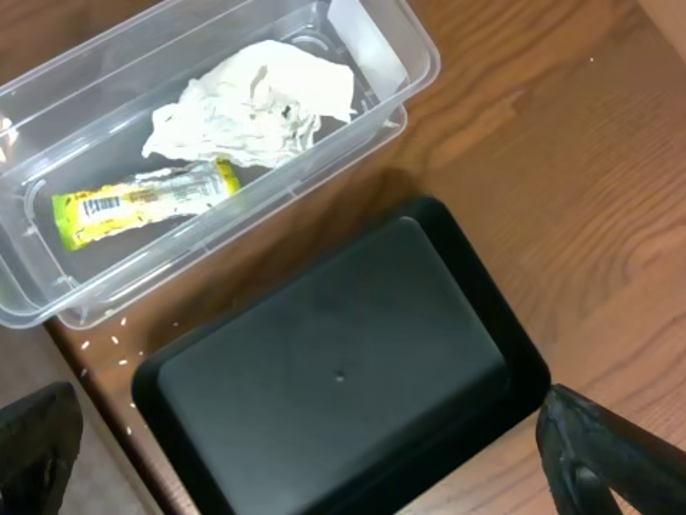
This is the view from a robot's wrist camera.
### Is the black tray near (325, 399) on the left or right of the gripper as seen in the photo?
right

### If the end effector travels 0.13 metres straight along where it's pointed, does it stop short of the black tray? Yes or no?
yes

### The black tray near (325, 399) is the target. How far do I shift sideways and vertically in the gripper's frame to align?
right by 0.016 metres, down by 0.187 metres

